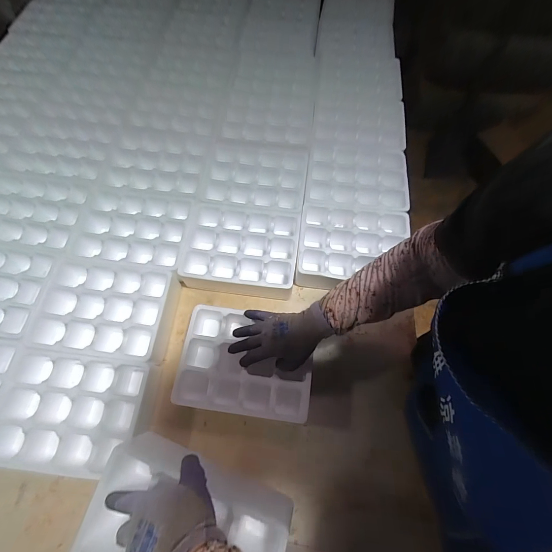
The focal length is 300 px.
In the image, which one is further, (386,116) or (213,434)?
(386,116)

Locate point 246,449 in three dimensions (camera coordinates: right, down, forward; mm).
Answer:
(-55, 325, 554)

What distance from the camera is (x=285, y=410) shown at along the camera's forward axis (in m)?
0.560

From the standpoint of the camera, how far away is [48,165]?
0.775 meters

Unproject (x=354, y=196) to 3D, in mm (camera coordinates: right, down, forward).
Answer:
(187, -191, 710)

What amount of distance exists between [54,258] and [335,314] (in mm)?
616

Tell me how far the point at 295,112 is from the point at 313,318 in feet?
2.133

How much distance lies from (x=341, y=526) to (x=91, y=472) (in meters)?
0.431

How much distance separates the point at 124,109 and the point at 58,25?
2.342ft

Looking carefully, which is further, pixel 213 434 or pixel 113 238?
pixel 113 238

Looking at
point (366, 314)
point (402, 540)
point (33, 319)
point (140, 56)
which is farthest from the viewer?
point (140, 56)

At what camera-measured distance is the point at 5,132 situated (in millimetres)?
838

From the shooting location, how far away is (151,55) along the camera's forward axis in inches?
41.34

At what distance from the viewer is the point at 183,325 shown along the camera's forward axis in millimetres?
663

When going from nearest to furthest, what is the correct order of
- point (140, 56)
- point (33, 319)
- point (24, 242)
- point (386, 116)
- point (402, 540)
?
point (402, 540), point (33, 319), point (24, 242), point (386, 116), point (140, 56)

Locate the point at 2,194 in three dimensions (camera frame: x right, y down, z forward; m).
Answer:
(-0.675, -0.201, 0.730)

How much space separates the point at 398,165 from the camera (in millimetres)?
753

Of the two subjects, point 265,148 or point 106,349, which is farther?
point 265,148

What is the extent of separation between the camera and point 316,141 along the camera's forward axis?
0.785m

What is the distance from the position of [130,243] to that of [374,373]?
610 mm

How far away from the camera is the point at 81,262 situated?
2.110ft

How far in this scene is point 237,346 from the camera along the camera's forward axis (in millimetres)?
556

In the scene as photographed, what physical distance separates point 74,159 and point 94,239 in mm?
278
